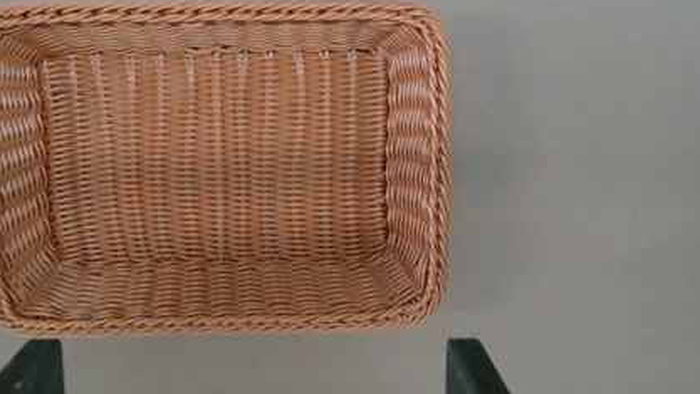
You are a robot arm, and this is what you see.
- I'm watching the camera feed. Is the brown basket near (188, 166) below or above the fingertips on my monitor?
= above
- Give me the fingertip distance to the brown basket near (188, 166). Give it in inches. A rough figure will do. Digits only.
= 14
